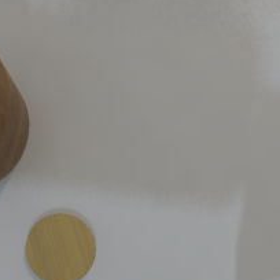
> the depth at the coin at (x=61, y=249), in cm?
About 16.7 centimetres from the camera.
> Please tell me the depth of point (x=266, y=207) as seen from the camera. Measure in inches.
Around 6.8 inches.
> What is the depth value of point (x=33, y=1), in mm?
I'd estimate 192 millimetres.
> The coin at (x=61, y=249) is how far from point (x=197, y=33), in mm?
87 millimetres or so.
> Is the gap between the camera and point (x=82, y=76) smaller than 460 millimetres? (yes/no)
yes
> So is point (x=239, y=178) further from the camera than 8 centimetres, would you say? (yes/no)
yes
